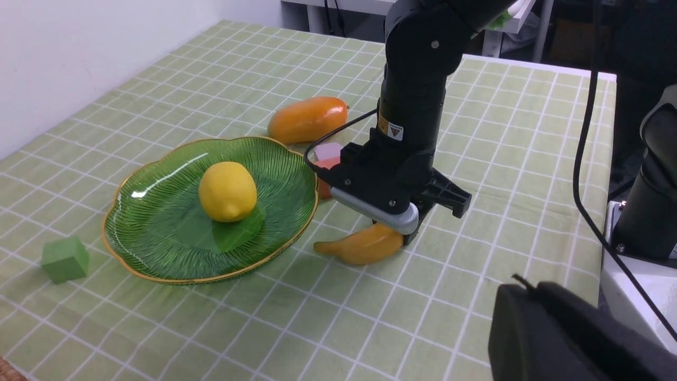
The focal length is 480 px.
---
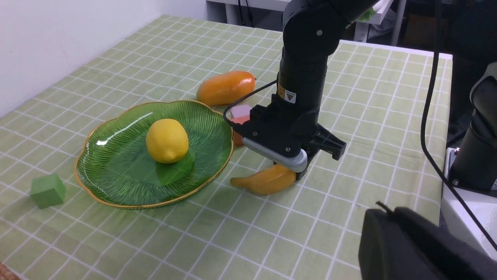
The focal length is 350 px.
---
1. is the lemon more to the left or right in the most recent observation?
left
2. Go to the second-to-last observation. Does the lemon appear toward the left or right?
left
